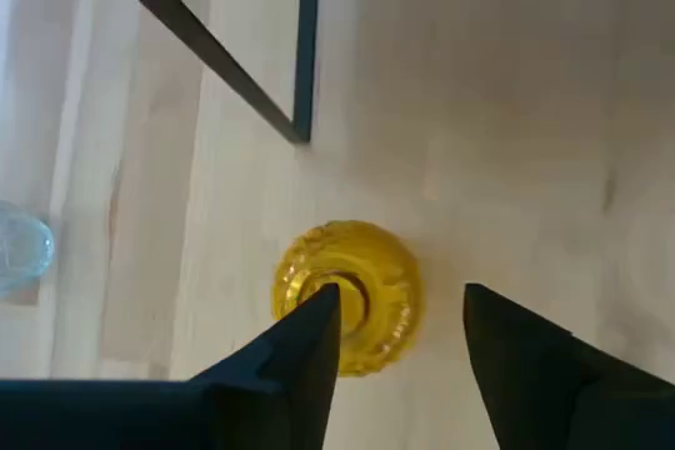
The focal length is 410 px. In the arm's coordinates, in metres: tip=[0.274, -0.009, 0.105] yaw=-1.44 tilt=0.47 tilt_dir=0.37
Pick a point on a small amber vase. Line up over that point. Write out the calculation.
Small amber vase: at (348, 254)
Spot straight below the gripper: (404, 294)
Error right in the image ≈ -0.018 m
Error up in the image ≈ 0.014 m
Image right, in the arm's axes = (cos(yaw), sin(yaw)) = (cos(-1.44), sin(-1.44)) = (0.130, -0.991)
Image up, in the arm's axes = (-sin(yaw), cos(yaw)) = (0.991, 0.130)
Move = error right × image right + error up × image up = -0.018 × (0.130, -0.991) + 0.014 × (0.991, 0.130) = (0.012, 0.020) m
New position = tip + move = (0.274, -0.009) + (0.012, 0.020) = (0.286, 0.011) m
Length of the move = √(0.012² + 0.020²) = 0.023 m
Lined up to begin with (within 0.02 m)? 0.023 ≥ 0.02, so no
